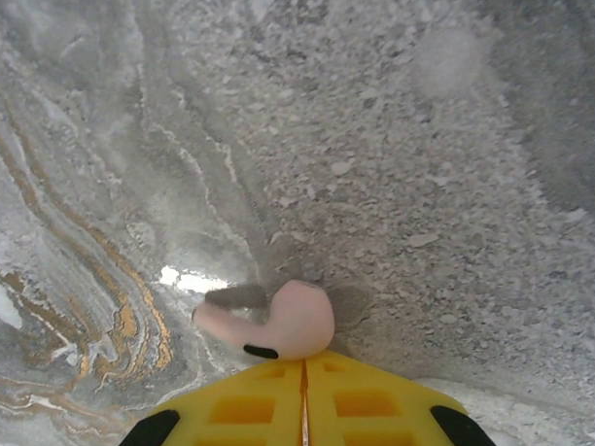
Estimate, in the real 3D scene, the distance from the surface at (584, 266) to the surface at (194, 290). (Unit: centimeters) ~8.6 cm
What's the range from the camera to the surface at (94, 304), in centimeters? ~9.8 cm
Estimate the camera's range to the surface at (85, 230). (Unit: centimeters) ~9.1 cm
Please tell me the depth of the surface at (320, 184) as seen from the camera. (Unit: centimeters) ~7.9 cm
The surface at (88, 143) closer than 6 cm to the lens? no
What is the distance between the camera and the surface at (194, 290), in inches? ~3.6 in
